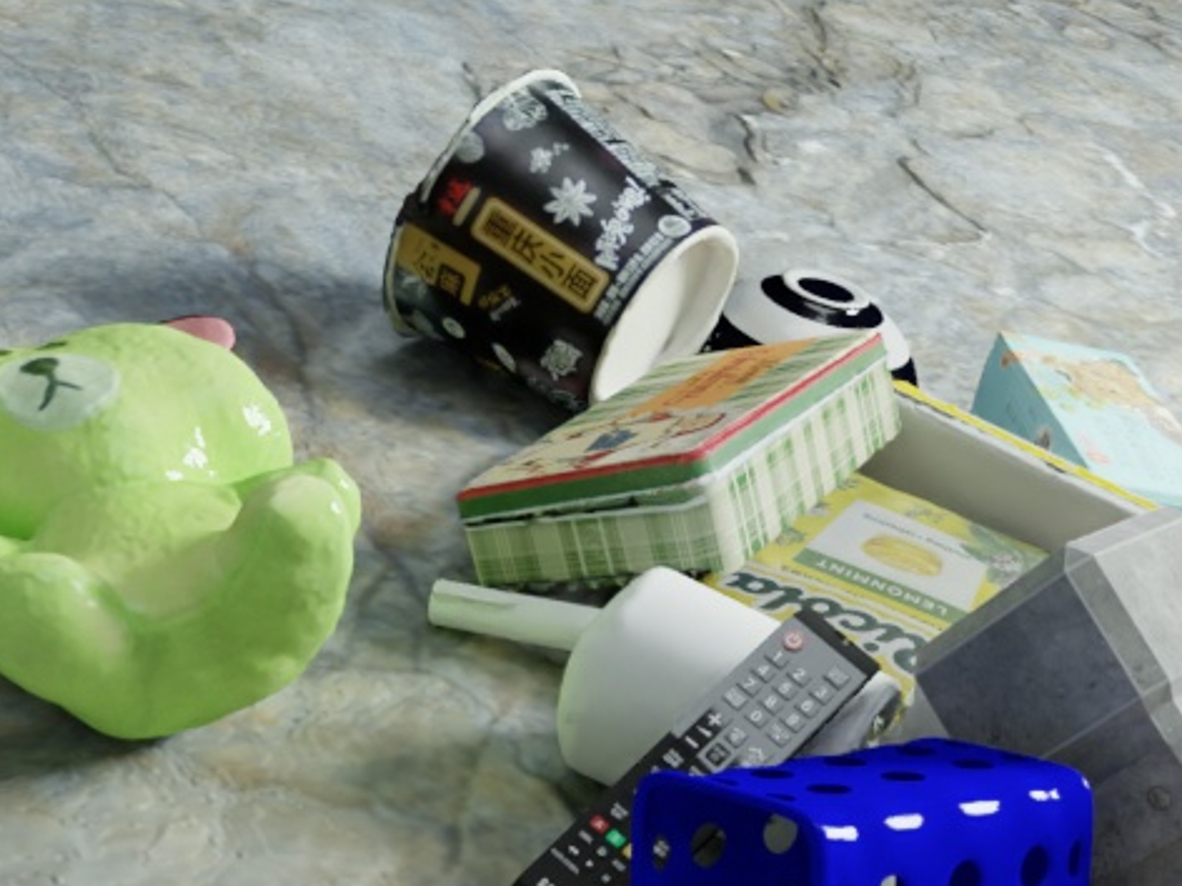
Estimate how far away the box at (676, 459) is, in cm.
93.1
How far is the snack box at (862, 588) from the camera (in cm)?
91.6
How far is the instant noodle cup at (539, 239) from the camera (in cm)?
103.4
